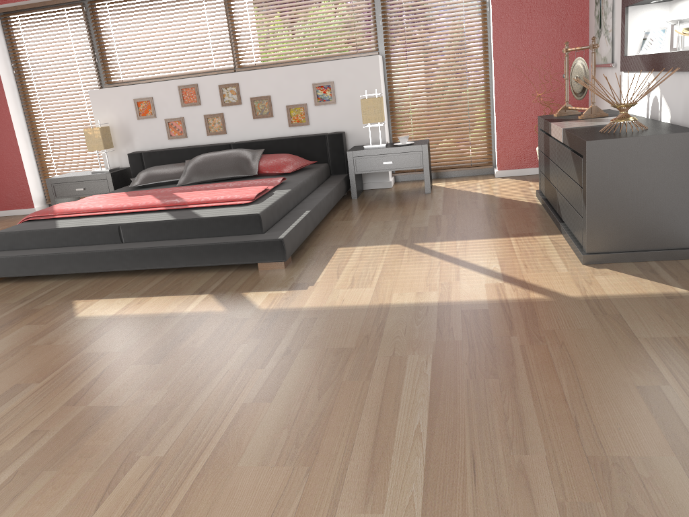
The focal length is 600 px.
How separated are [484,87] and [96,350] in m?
4.27

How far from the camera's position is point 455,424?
1.75 m

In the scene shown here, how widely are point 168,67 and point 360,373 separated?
4865mm

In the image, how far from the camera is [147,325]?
2816mm

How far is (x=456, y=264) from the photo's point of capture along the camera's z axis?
319 centimetres

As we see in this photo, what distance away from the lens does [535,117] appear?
5.36 metres

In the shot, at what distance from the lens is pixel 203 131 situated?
5.82 meters

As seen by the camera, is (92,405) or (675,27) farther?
(675,27)

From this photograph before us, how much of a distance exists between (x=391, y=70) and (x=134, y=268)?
3229 millimetres

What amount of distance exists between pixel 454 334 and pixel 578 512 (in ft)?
3.38

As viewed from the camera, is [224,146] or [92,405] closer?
[92,405]

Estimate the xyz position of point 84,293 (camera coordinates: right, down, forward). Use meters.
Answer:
(-1.49, 0.20, 3.42)

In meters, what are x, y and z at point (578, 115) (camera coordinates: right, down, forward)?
(1.61, -0.98, 4.10)

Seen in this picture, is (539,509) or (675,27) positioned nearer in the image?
(539,509)

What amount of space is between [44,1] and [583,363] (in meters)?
6.21

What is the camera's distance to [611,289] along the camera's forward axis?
2.61 metres

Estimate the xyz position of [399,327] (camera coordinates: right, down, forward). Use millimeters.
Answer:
(227, 286, 2471)

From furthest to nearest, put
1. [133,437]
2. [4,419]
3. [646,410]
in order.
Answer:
[4,419] > [133,437] > [646,410]

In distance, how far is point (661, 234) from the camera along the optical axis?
114 inches

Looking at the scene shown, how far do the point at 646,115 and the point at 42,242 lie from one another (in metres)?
3.89

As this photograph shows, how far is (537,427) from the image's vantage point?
1688 mm

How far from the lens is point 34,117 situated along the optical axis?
251 inches

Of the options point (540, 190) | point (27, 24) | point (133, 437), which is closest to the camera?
point (133, 437)
